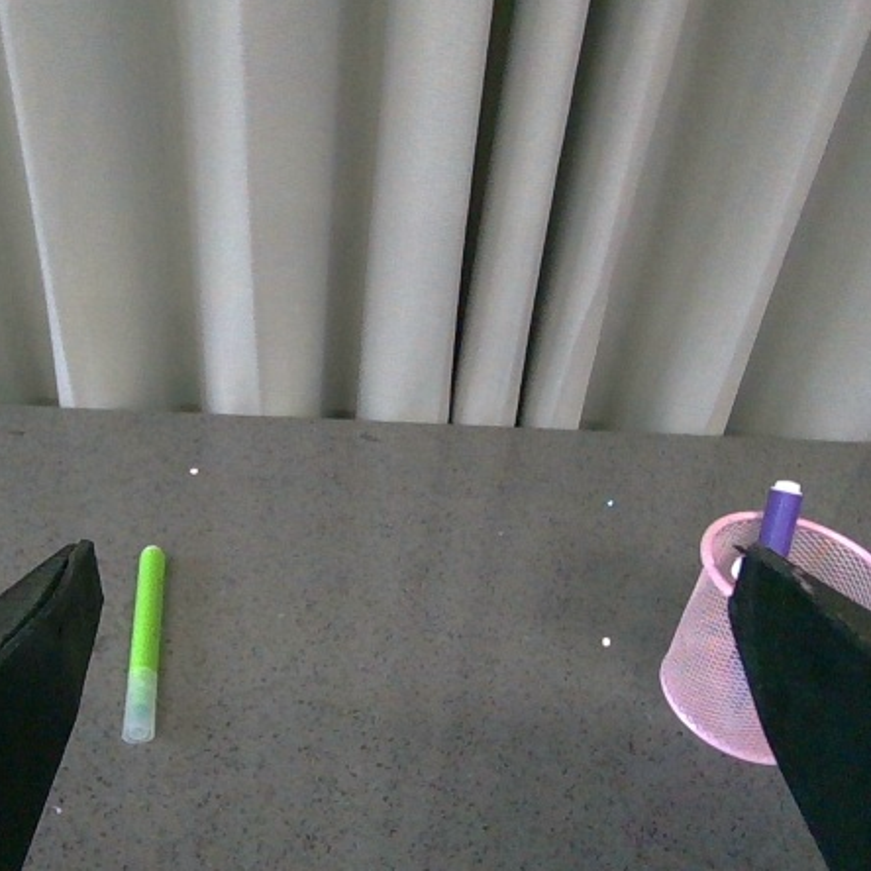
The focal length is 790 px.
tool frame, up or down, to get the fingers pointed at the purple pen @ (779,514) down
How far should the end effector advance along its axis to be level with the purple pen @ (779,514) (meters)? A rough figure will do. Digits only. 0.24
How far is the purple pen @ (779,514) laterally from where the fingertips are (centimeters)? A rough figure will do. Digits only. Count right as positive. +21
